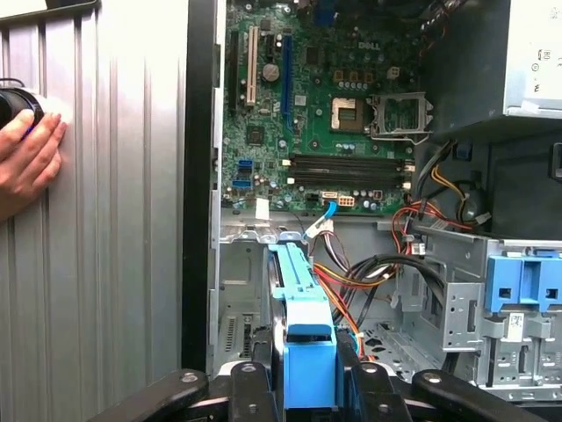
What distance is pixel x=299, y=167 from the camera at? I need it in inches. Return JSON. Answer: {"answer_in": 16.3}
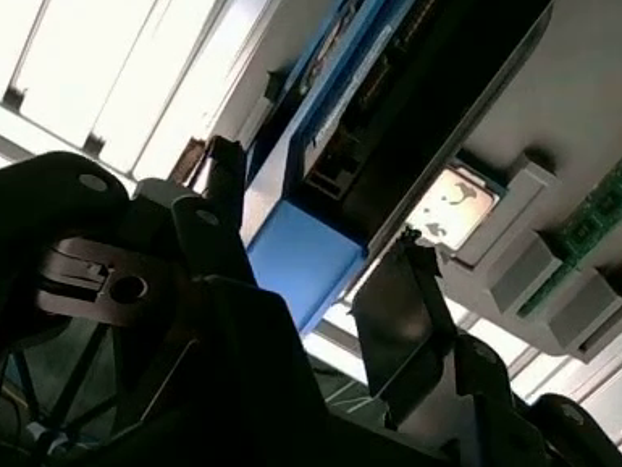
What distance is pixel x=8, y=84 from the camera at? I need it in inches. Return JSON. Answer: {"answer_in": 10.9}
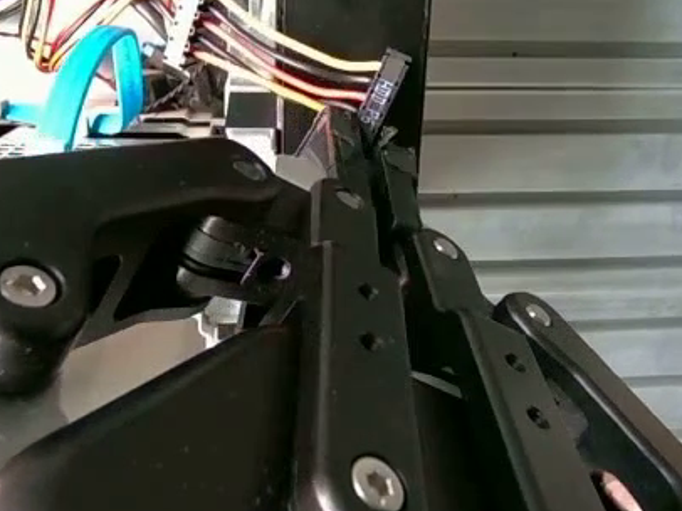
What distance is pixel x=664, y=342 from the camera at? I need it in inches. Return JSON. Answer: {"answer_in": 16.4}
